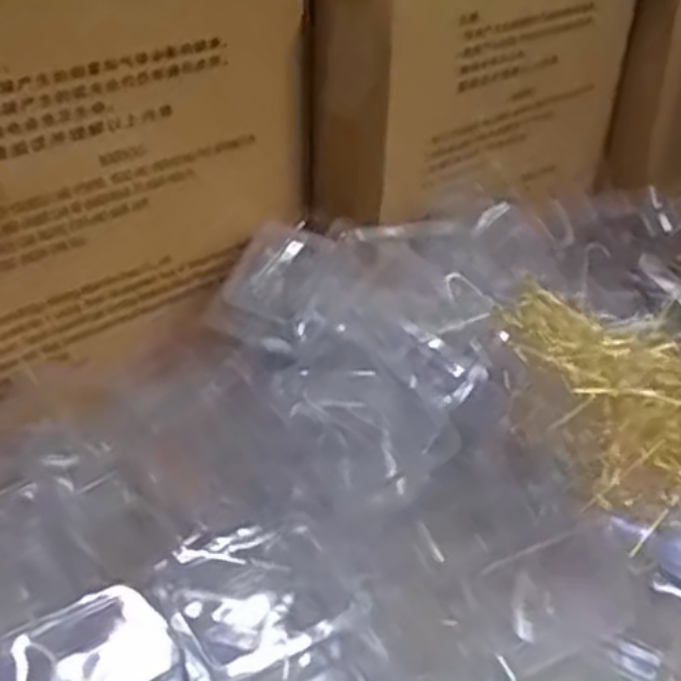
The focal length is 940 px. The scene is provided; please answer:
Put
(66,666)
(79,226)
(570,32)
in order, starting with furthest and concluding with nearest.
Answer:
1. (570,32)
2. (79,226)
3. (66,666)

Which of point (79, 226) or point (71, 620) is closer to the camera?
point (71, 620)

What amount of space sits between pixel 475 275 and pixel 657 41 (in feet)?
0.962

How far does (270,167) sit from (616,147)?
32.3 cm

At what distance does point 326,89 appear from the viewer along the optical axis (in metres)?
0.621

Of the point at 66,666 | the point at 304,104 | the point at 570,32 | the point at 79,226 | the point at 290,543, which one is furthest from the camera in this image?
the point at 570,32

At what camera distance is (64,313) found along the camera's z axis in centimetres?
57.8

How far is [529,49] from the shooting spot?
2.188 feet

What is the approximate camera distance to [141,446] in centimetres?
54.3

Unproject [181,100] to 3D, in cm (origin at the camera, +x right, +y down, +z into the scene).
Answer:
(-9.7, -14.7, 56.7)

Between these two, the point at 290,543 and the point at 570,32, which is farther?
the point at 570,32

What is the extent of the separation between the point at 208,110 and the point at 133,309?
0.451 ft

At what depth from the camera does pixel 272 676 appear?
45.0cm

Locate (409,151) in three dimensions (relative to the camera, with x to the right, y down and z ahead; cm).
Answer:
(4.7, -12.8, 62.3)

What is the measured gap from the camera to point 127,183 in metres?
0.564

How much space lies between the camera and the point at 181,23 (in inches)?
21.19

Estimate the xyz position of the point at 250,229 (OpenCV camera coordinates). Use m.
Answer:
(-0.061, -0.077, 0.644)

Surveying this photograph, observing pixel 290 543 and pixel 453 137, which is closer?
pixel 290 543

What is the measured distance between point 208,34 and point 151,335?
197 mm

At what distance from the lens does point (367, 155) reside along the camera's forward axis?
2.057ft

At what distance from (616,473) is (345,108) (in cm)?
30.1

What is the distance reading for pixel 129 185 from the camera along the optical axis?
22.28 inches

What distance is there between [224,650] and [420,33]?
374 mm
